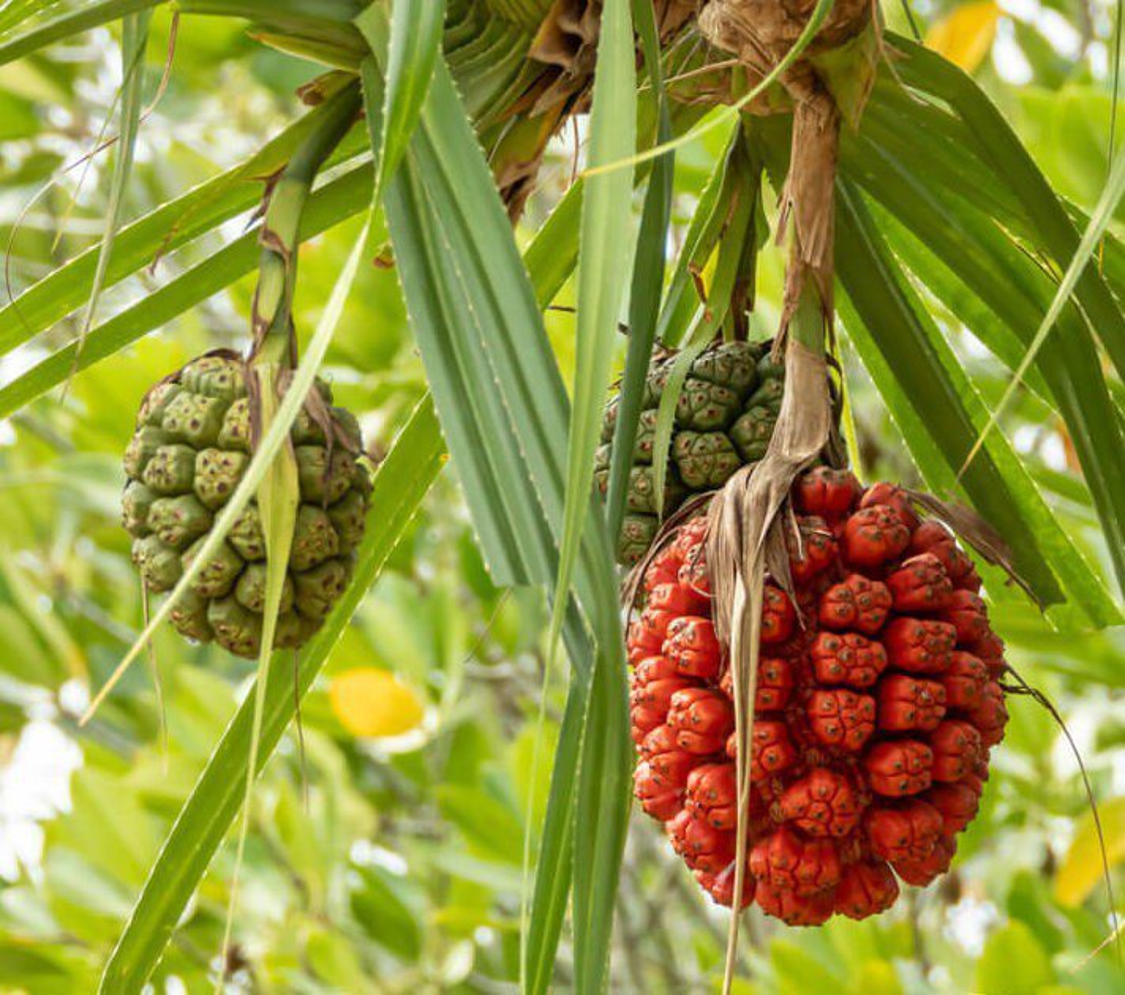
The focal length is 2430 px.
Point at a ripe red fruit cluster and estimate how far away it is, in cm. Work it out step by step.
Position in the image: (822, 708)
Opposite edges: (765, 910), (888, 487)
Apparent size = sqrt((888 - 765)^2 + (910 - 487)^2) = 441 px
Physical size: about 18.0 cm
Distance = focal length * physical size / apparent size = 2430 * 18.0 / 441 = 99.2 cm
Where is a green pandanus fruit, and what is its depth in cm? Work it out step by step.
Position in the image: (226, 441)
Opposite edges: (226, 645), (335, 95)
Apparent size = sqrt((335 - 226)^2 + (645 - 95)^2) = 561 px
Physical size: about 22.9 cm
Distance = focal length * physical size / apparent size = 2430 * 22.9 / 561 = 99.2 cm
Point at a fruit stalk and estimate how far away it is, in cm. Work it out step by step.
Position in the image: (288, 232)
Opposite edges: (256, 362), (342, 90)
Apparent size = sqrt((342 - 256)^2 + (362 - 90)^2) = 285 px
Physical size: about 11.5 cm
Distance = focal length * physical size / apparent size = 2430 * 11.5 / 285 = 98.1 cm
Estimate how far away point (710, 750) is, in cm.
98.4
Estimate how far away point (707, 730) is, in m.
0.978
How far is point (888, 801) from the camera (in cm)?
99.0
